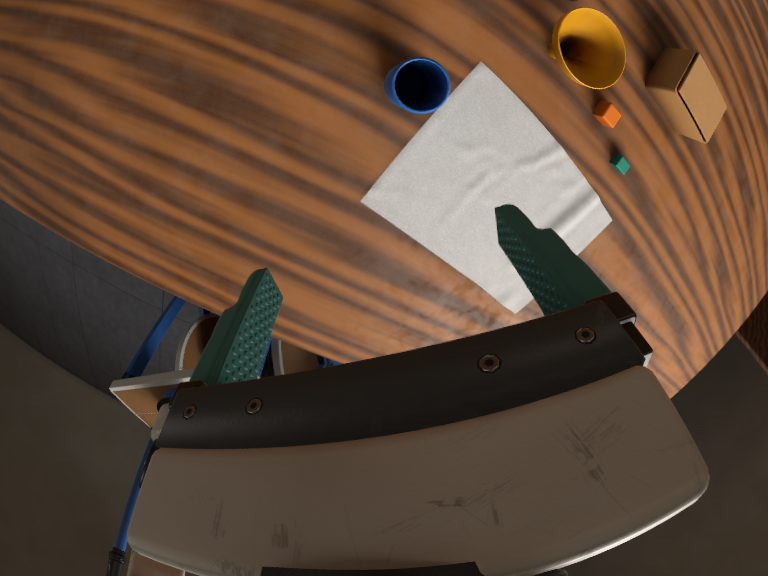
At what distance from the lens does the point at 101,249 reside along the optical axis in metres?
0.466

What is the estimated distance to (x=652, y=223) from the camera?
47.5cm

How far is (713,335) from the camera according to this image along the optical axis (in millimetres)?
706

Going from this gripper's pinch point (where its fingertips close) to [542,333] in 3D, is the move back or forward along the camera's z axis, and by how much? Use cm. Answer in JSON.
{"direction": "back", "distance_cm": 9.2}

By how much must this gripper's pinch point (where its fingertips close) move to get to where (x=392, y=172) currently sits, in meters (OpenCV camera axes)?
(0.013, -0.143, 0.277)

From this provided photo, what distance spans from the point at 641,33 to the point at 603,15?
0.183 meters

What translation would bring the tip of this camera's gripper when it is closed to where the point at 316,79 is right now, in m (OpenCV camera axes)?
(-0.085, -0.250, 0.199)

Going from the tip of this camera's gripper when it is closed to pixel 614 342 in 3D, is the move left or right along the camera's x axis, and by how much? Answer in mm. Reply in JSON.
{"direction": "right", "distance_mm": 46}

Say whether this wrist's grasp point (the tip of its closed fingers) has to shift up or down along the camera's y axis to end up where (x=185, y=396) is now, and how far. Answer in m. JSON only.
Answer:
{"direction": "down", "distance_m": 0.045}

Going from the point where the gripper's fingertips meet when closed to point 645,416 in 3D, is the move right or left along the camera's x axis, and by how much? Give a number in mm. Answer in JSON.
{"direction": "right", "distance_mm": 43}

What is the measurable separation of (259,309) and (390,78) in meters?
0.252

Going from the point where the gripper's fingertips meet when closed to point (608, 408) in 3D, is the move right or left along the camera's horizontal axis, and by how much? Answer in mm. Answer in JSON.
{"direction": "right", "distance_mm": 38}

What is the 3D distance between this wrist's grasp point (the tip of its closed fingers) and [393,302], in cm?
41.1

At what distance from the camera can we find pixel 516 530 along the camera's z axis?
33mm

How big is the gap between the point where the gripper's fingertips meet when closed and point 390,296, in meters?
0.402

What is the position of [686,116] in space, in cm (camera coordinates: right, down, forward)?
(46.5, -26.4, 29.5)

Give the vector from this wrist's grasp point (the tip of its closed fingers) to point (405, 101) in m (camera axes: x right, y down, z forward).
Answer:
(0.029, -0.223, 0.219)

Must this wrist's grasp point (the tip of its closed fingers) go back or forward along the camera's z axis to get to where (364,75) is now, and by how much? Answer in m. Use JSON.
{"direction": "forward", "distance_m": 0.199}

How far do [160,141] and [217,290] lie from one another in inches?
10.90

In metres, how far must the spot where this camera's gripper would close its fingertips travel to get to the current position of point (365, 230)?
0.337
